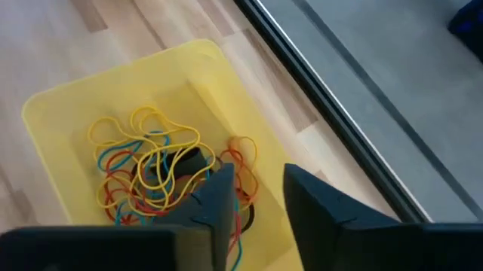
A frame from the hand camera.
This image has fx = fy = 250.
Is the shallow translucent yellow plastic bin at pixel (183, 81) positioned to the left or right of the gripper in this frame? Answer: Left
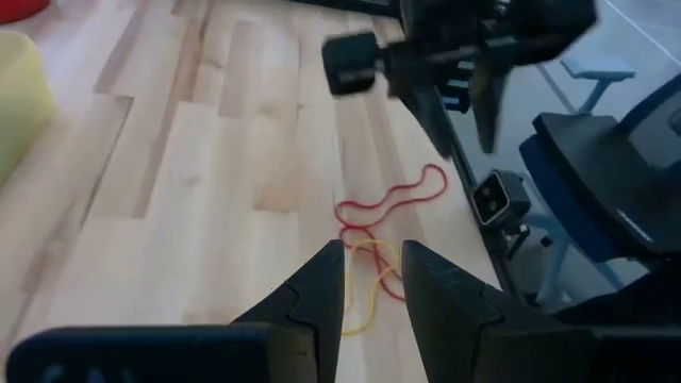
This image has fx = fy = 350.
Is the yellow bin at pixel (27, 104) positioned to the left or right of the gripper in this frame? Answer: Left
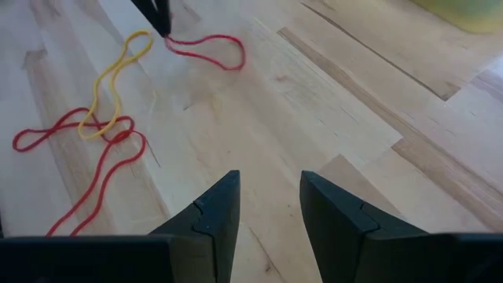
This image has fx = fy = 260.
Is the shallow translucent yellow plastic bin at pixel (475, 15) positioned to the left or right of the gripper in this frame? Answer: Right
